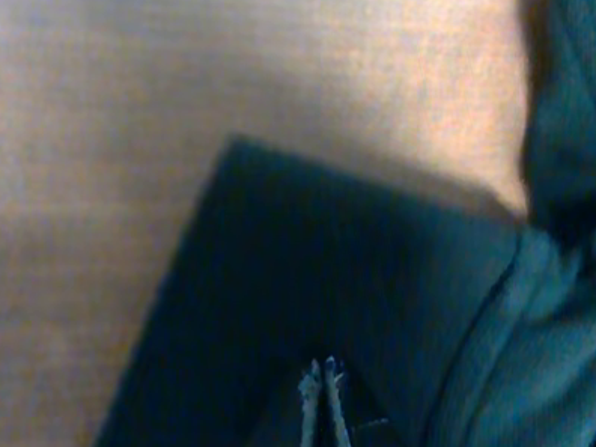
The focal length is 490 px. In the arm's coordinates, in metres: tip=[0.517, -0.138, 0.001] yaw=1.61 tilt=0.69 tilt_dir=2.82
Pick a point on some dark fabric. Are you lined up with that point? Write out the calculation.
Dark fabric: at (572, 343)
Spot straight below the gripper: (306, 372)
Gap right in the picture: about 0.068 m
Gap up in the picture: about 0.005 m
Picture right, in the arm's axes = (cos(yaw), sin(yaw)) = (cos(1.61), sin(1.61)) = (-0.039, 0.999)
Picture up, in the arm's axes = (-sin(yaw), cos(yaw)) = (-0.999, -0.039)
Move = gap right * picture right + gap up * picture up = 0.068 * (-0.039, 0.999) + 0.005 * (-0.999, -0.039) = (-0.008, 0.068) m
New position = tip + move = (0.517, -0.138) + (-0.008, 0.068) = (0.509, -0.070) m
Distance to move = sqrt((-0.008)^2 + 0.068^2) = 0.068 m
Lined up (within 0.02 m)? 0.068 >= 0.02, so no
